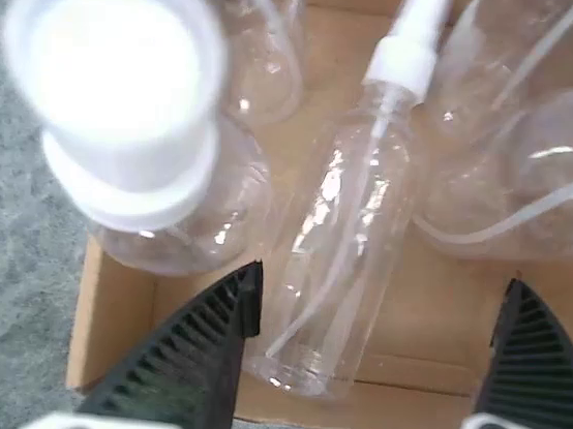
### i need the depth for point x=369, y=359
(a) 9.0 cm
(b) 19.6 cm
b

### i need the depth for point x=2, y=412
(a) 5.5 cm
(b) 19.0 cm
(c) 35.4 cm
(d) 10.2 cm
b

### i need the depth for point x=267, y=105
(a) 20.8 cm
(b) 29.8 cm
a

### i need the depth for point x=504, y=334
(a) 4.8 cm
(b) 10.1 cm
b

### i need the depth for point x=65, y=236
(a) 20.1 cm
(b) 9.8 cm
a

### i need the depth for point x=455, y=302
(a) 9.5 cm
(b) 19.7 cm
b

